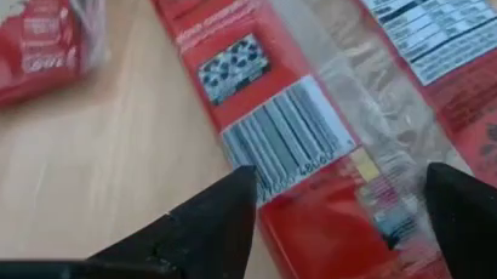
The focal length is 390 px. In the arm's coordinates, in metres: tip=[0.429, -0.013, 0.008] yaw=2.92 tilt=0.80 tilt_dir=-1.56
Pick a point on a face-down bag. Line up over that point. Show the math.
Face-down bag: at (384, 104)
Going straight down, the gripper lands at: (341, 181)
Gap right in the image ~ 0.014 m
Gap up in the image ~ 0.022 m
Image right, in the arm's axes = (cos(yaw), sin(yaw)) = (cos(2.92), sin(2.92)) = (-0.976, 0.220)
Image up, in the arm's axes = (-sin(yaw), cos(yaw)) = (-0.220, -0.976)
Move = gap right * image right + gap up * image up = 0.014 * (-0.976, 0.220) + 0.022 * (-0.220, -0.976) = (-0.019, -0.018) m
New position = tip + move = (0.429, -0.013) + (-0.019, -0.018) = (0.410, -0.031) m
Length of the move = sqrt((-0.019)**2 + (-0.018)**2) = 0.026 m
Lined up before moving (within 0.02 m)? 0.026 >= 0.02, so no
